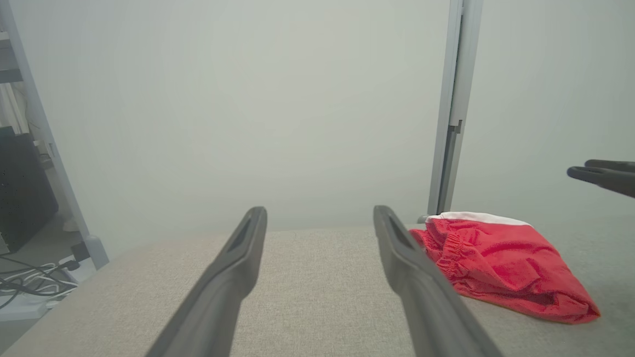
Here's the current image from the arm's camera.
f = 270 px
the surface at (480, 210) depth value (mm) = 746
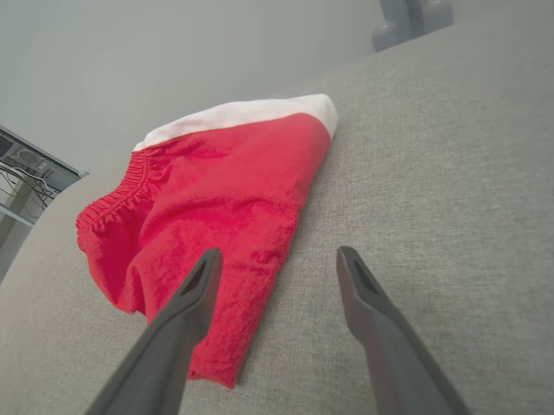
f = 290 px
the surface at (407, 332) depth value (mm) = 69
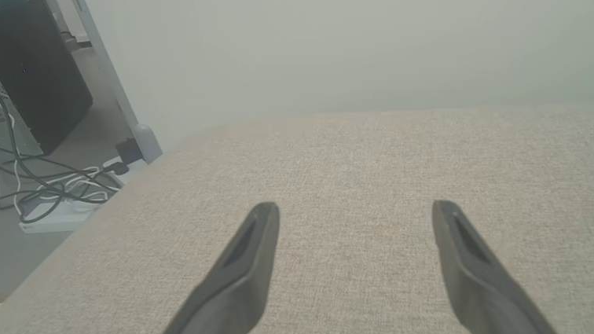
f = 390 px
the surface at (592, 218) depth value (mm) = 208
